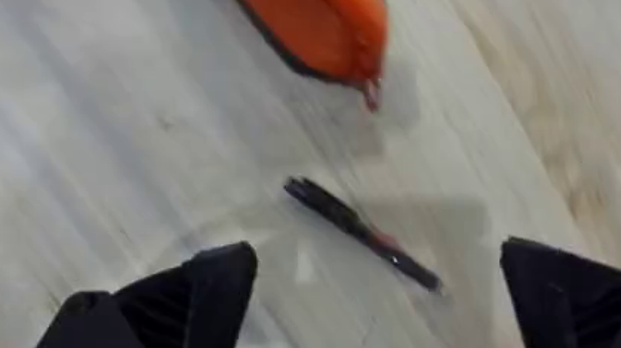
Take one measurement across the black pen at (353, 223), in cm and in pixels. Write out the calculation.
Real size ~ 13.2 cm
Endpoints: (288, 179), (442, 285)
Size in pixels = sqrt((442 - 288)**2 + (285 - 179)**2) = 187 px
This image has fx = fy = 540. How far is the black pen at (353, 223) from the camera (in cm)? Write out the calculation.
Distance = focal length * real size / size in pixels = 540 * 13.2 / 187 = 38.1 cm
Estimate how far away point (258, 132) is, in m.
0.366
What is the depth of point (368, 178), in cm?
38.1
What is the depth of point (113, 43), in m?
0.346
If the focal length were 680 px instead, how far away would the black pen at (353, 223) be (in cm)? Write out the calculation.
Distance = focal length * real size / size in pixels = 680 * 13.2 / 187 = 48.0 cm
